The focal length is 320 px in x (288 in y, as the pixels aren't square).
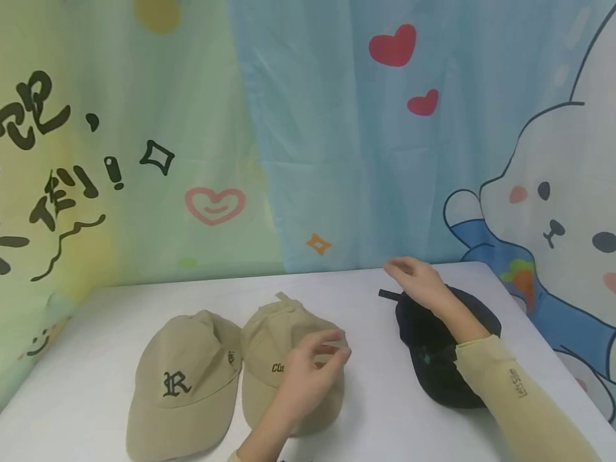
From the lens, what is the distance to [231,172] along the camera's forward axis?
0.662 metres

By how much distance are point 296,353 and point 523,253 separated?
562mm

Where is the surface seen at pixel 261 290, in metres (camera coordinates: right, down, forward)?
(-0.111, 0.158, 0.765)

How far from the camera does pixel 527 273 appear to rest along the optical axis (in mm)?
689

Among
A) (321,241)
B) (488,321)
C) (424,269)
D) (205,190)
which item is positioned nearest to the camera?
(424,269)

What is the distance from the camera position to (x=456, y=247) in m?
0.790

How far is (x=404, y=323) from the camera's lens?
2.063 feet

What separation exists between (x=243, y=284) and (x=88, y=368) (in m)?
0.339

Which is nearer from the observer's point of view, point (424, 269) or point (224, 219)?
point (424, 269)

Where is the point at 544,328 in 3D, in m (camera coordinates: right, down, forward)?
(0.474, 0.219, 0.605)

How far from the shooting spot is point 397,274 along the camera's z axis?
1.692ft

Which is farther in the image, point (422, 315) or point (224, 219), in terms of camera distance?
point (224, 219)

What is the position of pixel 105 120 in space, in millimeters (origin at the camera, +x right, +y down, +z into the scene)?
(-340, -208, 560)

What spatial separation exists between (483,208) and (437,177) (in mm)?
127

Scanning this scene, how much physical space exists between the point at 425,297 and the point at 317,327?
7.98 inches

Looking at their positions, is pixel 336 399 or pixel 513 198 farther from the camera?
pixel 513 198

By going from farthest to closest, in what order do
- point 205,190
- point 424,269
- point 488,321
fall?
point 205,190, point 488,321, point 424,269

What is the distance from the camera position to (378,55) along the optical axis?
0.508 metres

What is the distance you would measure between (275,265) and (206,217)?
0.215 metres

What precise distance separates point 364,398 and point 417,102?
574 millimetres

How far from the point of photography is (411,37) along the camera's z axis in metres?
0.501

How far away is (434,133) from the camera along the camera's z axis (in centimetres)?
60.0

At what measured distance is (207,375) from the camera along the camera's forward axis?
541 mm
